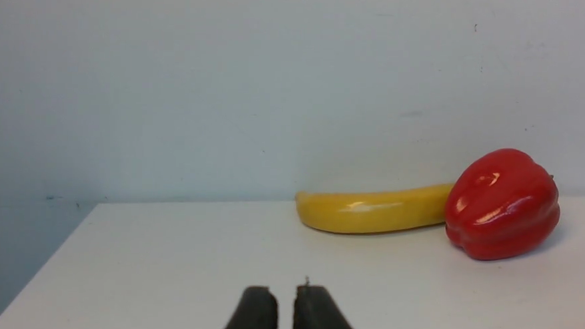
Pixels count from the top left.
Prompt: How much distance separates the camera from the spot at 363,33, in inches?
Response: 20.8 inches

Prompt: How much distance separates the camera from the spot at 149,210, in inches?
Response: 23.6 inches

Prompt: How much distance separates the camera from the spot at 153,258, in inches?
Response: 20.4 inches

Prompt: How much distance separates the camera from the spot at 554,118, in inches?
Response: 21.5 inches

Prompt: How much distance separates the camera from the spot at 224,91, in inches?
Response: 22.2 inches

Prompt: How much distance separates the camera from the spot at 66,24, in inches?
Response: 21.6 inches

